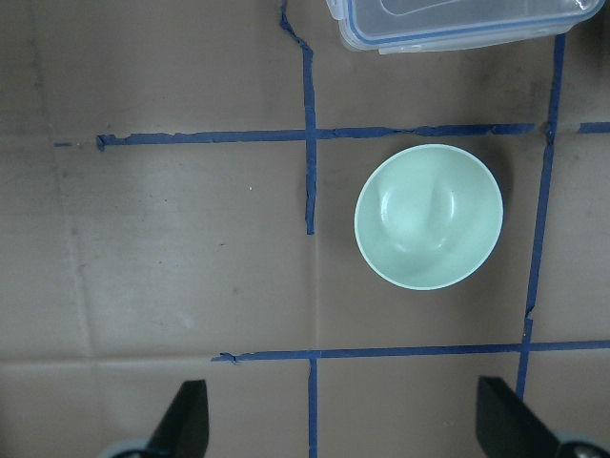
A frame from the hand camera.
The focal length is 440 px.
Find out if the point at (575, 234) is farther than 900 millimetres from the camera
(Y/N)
N.
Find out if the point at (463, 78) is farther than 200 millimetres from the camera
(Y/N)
Y.
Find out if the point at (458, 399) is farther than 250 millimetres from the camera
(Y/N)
Y.
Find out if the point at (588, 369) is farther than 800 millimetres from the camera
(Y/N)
N.
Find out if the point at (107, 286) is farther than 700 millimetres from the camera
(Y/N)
N.
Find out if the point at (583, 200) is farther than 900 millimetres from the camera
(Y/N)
N.
